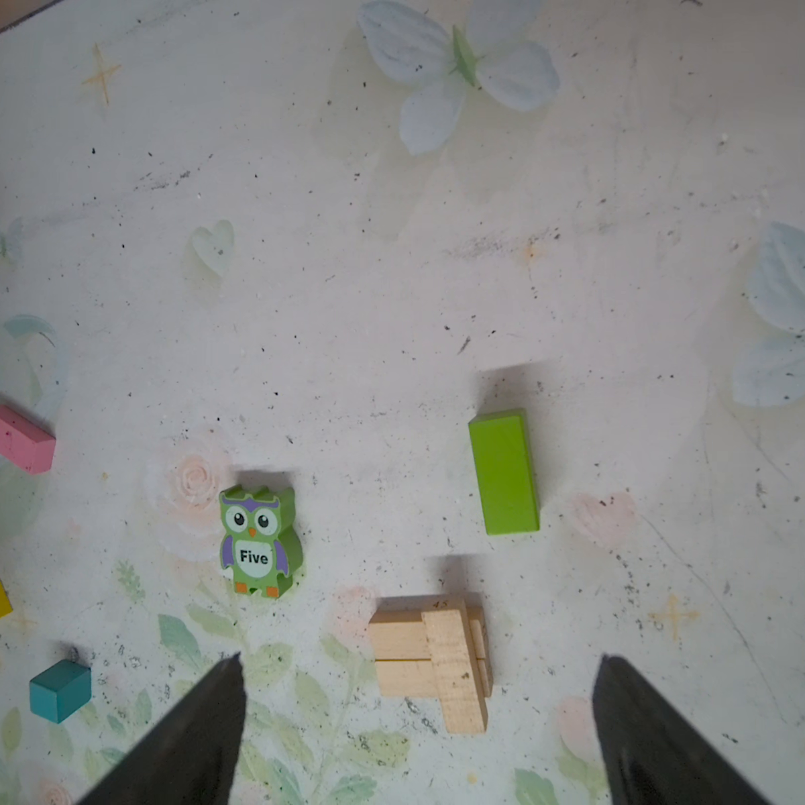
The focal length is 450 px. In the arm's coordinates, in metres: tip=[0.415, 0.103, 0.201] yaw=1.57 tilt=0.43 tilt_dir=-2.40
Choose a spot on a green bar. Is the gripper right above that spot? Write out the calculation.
Green bar: pixel (497, 431)
Where the gripper would land: (501, 479)
Error right in the picture ≈ -0.002 m
Error up in the picture ≈ 0.024 m
Picture right, in the arm's axes = (cos(yaw), sin(yaw)) = (cos(1.57), sin(1.57)) = (0.001, 1.000)
Picture up, in the arm's axes = (-sin(yaw), cos(yaw)) = (-1.000, 0.001)
Move = error right × picture right + error up × picture up = -0.002 × (0.001, 1.000) + 0.024 × (-1.000, 0.001) = (-0.024, -0.002) m
New position = tip + move = (0.415, 0.103) + (-0.024, -0.002) = (0.391, 0.101) m
Distance to move = √((-0.024)² + (-0.002)²) = 0.024 m
Lined up (within 0.02 m)? 0.024 ≥ 0.02, so no
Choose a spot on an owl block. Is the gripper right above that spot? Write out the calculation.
Owl block: pixel (260, 543)
Where the gripper would land: (501, 479)
Error right in the picture ≈ -0.161 m
Error up in the picture ≈ -0.056 m
Picture right, in the arm's axes = (cos(yaw), sin(yaw)) = (cos(1.57), sin(1.57)) = (0.001, 1.000)
Picture up, in the arm's axes = (-sin(yaw), cos(yaw)) = (-1.000, 0.001)
Move = error right × picture right + error up × picture up = -0.161 × (0.001, 1.000) + (-0.056) × (-1.000, 0.001) = (0.056, -0.161) m
New position = tip + move = (0.415, 0.103) + (0.056, -0.161) = (0.471, -0.058) m
Distance to move = √(0.056² + (-0.161)²) = 0.170 m
Lined up (within 0.02 m)? 0.170 ≥ 0.02, so no
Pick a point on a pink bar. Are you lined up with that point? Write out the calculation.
Pink bar: pixel (19, 440)
Where the gripper would land: (501, 479)
Error right in the picture ≈ -0.381 m
Error up in the picture ≈ 0.001 m
Picture right, in the arm's axes = (cos(yaw), sin(yaw)) = (cos(1.57), sin(1.57)) = (0.001, 1.000)
Picture up, in the arm's axes = (-sin(yaw), cos(yaw)) = (-1.000, 0.001)
Move = error right × picture right + error up × picture up = -0.381 × (0.001, 1.000) + 0.001 × (-1.000, 0.001) = (-0.001, -0.381) m
New position = tip + move = (0.415, 0.103) + (-0.001, -0.381) = (0.414, -0.278) m
Distance to move = √((-0.001)² + (-0.381)²) = 0.381 m
Lined up (within 0.02 m)? 0.381 ≥ 0.02, so no
